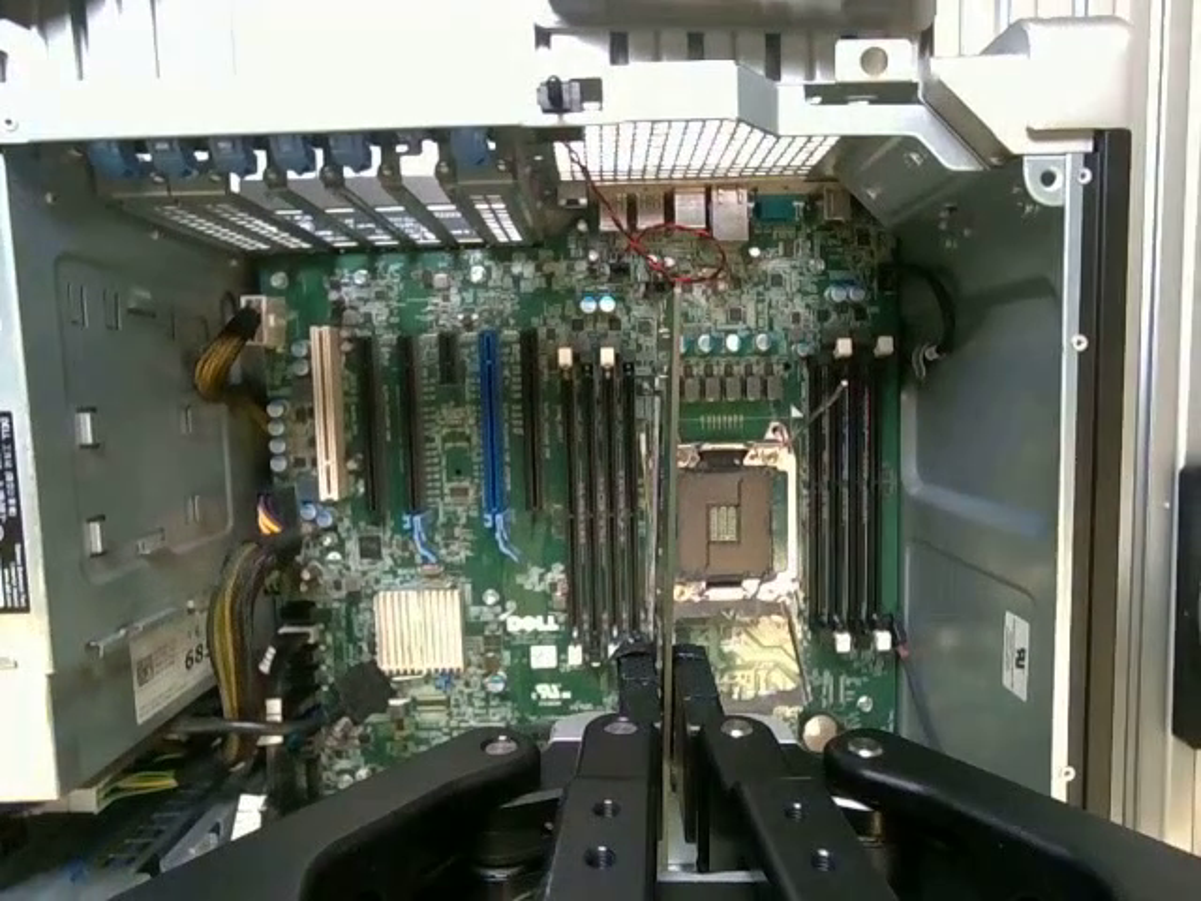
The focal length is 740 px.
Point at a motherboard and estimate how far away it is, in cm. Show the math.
Pixel: (473, 398)
Endpoints: (301, 521), (896, 454)
Span in pixels = sqrt((896 - 301)^2 + (521 - 454)^2) = 599 px
Real span: about 30.4 cm
Distance from the camera = focal length * real span / span in pixels = 740 * 30.4 / 599 = 37.6 cm
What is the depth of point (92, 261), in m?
0.258
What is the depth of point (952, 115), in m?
0.229
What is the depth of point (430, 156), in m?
0.257
